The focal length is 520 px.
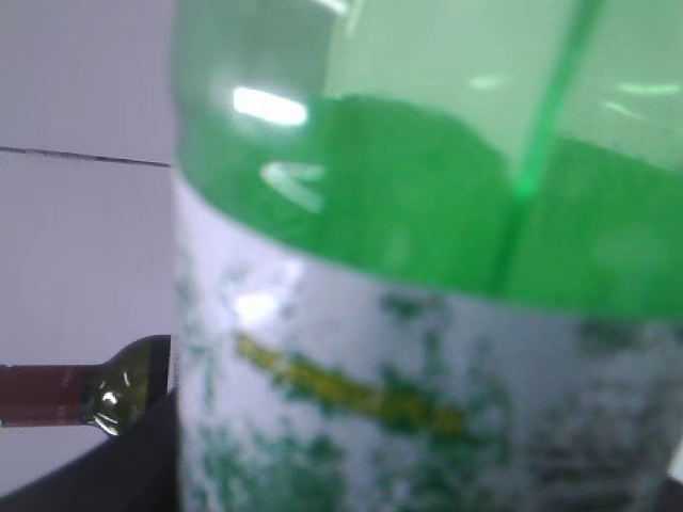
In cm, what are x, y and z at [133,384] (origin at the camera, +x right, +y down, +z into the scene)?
(-9.7, 6.6, 24.3)

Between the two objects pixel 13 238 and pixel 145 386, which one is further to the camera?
pixel 13 238

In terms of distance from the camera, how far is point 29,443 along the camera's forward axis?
433 millimetres

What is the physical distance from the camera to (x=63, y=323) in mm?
407

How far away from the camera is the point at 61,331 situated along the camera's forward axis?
408 millimetres

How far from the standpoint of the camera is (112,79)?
35.9cm

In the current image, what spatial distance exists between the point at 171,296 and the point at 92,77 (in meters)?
0.17

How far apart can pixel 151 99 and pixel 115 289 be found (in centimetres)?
14.9

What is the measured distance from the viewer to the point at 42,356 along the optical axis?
410mm

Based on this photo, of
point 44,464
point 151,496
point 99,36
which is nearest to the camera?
point 151,496

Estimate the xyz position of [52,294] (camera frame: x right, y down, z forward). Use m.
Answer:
(-0.220, 0.041, 0.398)

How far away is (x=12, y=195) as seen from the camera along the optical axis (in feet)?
1.20

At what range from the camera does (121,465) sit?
7.1 cm

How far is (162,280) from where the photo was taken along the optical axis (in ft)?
1.37

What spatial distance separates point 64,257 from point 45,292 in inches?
1.25

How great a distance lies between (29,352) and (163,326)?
3.89 inches

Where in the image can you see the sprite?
[427, 289]

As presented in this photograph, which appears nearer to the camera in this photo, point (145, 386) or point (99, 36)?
point (145, 386)
